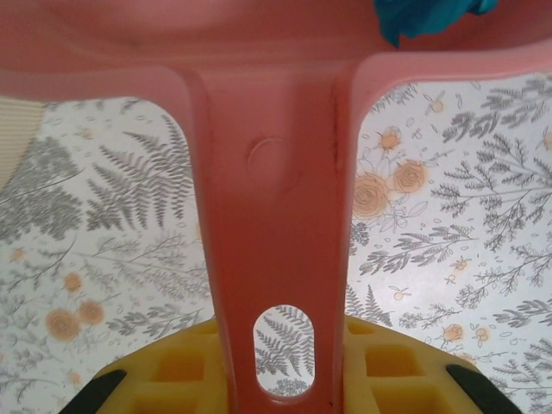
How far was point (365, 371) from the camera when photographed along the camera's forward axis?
63 millimetres

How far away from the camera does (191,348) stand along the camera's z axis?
0.072 m

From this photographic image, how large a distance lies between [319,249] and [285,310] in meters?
0.298

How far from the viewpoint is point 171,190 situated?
0.330 meters

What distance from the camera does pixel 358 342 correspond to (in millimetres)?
72

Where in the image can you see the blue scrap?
(424,17)

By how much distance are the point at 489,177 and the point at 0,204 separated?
1.599 feet

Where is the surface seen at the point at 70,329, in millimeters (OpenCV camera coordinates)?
(-235, 137, 374)

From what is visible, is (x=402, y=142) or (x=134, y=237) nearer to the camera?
(x=402, y=142)

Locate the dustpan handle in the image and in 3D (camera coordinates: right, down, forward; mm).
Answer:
[274,250], at (-1, 8, 59)

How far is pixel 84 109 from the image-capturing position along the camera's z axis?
12.75 inches

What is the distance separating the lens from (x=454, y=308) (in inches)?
12.67

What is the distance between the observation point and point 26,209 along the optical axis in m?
0.351

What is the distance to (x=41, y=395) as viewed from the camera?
0.396 m

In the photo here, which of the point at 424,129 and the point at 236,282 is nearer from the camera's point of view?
the point at 236,282

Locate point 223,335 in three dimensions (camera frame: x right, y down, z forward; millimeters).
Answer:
(-10, 24, 63)

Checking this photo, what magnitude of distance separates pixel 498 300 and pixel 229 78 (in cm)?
35.8
